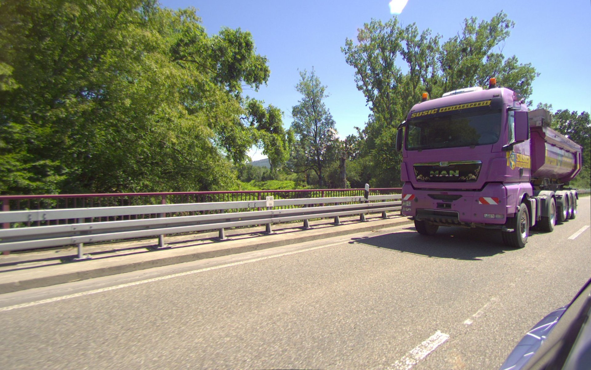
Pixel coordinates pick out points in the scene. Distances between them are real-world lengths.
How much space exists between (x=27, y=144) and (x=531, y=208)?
497 inches

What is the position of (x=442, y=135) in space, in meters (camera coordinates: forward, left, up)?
(8.71, -4.29, 1.26)

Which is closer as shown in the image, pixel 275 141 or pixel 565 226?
pixel 565 226

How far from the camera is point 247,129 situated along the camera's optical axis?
15368mm

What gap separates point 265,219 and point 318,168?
53.2m

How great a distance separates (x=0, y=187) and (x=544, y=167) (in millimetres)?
15023

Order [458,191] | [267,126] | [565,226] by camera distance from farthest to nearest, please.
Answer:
[267,126] > [565,226] > [458,191]

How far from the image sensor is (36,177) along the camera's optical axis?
773 centimetres

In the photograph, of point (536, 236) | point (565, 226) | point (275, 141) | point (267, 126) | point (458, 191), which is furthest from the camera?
point (267, 126)

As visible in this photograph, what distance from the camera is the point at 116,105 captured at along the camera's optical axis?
10038mm

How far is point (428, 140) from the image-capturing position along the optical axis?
897cm

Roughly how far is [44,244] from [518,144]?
30.2 ft

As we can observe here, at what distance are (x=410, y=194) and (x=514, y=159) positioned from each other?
235cm

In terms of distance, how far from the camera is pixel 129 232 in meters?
5.43

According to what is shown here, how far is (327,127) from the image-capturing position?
61.6m

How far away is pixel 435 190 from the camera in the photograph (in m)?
7.54

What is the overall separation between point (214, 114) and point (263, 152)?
3.87 metres

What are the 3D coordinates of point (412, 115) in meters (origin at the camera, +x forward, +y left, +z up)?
(8.23, -3.27, 1.71)

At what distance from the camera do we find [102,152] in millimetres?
9282

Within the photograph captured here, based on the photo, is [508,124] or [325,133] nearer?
[508,124]

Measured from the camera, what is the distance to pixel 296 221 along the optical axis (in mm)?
9595

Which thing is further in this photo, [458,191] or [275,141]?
[275,141]

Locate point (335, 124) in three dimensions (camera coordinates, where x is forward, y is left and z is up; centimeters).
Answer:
(6036, -861, 1086)
